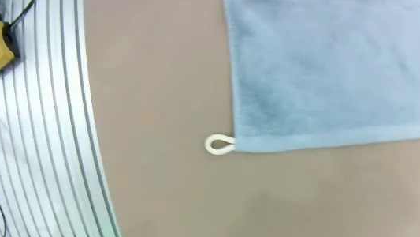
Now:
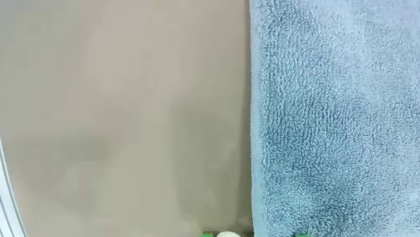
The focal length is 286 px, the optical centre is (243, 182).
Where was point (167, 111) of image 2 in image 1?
[193, 76]
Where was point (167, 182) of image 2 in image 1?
[194, 110]
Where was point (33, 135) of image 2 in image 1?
[117, 92]
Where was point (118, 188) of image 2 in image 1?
[168, 115]
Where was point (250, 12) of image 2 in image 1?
[228, 31]
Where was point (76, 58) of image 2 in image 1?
[146, 53]
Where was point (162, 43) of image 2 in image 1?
[190, 46]
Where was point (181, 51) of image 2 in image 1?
[199, 50]
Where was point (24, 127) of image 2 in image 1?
[111, 88]
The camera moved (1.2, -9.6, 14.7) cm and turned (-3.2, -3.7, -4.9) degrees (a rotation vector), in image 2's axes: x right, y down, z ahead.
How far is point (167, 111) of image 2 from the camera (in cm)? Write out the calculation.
Match in image 1: (193, 76)
Lens distortion: too large to triangulate
Depth ≈ 12.8 cm
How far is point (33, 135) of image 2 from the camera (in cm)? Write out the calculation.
Match in image 1: (117, 92)
Lens distortion: too large to triangulate
Depth ≈ 13.1 cm
